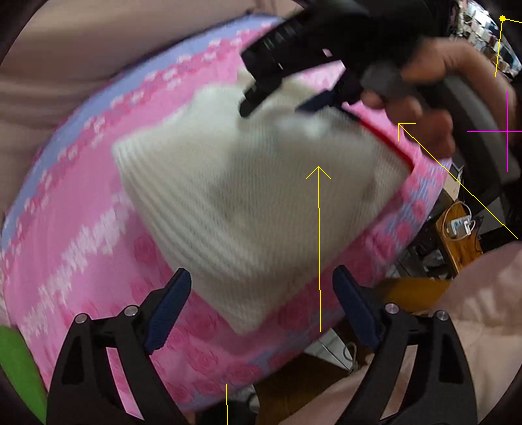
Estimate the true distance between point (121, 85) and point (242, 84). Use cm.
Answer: 40.0 centimeters.
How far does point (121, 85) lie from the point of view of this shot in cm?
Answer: 35.7 centimeters.
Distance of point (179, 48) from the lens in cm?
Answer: 38.7 centimeters.
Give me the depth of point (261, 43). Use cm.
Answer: 9.3 centimeters.
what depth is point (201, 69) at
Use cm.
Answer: 33.3 centimeters.
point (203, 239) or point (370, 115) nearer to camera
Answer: Point (203, 239).
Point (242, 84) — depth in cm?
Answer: 23.6 centimeters.
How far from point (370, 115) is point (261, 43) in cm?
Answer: 24.2 centimeters.
